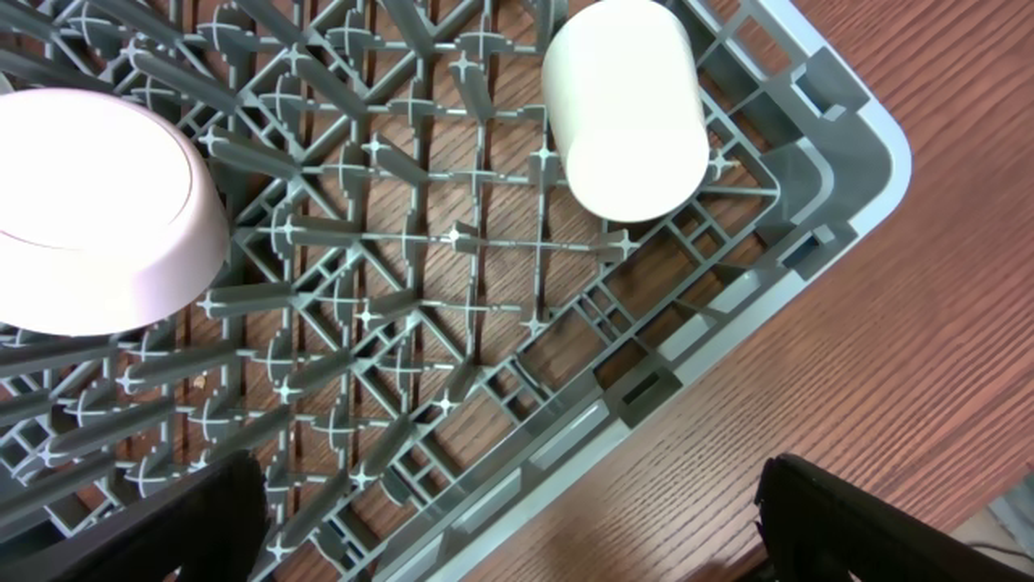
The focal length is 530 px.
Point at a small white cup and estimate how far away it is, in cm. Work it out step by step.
Pixel: (113, 215)
Endpoints: (113, 97), (113, 332)
Size in the image = 332 - 97 = 235 px
True size ≈ 11.1 cm
Depth = focal length · true size / size in the image = 530 · 11.1 / 235 = 25.0 cm
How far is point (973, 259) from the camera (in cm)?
31.5
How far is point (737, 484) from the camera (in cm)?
32.7
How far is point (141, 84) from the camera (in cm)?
30.9
